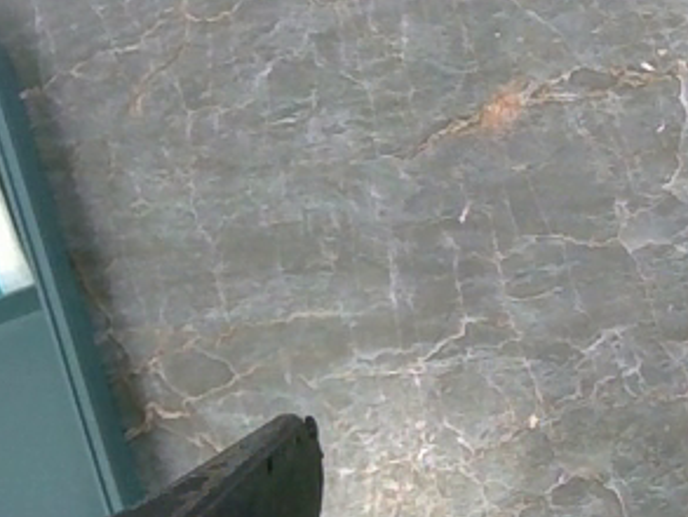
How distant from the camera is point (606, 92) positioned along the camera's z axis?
335mm

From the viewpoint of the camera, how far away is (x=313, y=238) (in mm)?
349

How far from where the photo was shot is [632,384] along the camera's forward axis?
31.6 cm

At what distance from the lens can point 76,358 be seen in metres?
0.330

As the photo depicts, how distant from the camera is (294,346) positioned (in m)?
0.344

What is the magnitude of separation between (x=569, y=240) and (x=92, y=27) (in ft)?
0.590

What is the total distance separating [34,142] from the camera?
37.4 cm

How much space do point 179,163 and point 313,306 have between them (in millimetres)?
67

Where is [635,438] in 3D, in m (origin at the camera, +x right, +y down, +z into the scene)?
(0.093, 0.058, 0.313)

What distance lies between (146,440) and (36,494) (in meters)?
0.038

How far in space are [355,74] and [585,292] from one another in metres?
0.108

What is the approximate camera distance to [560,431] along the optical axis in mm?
319

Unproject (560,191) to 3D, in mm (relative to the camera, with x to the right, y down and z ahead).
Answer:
(72, -22, 333)

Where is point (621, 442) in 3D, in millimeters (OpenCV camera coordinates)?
(88, 59, 314)

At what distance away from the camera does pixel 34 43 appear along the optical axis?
38.3 cm

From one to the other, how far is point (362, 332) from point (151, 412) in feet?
0.241

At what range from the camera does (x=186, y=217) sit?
36.0cm

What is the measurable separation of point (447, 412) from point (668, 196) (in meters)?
0.102
